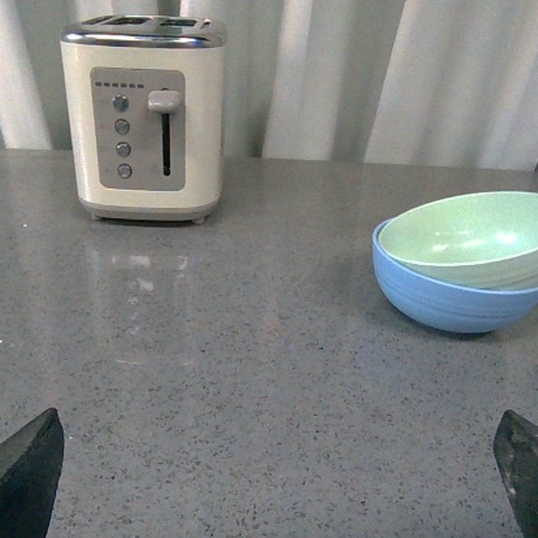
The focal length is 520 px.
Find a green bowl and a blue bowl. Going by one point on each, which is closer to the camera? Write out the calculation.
Green bowl: at (502, 239), depth ~ 42.7 cm
Blue bowl: at (438, 304), depth ~ 36.2 cm
Depths: 36.2 < 42.7
Closer: blue bowl
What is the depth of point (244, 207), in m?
0.61
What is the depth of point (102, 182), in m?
0.51
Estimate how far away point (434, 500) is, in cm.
26.7
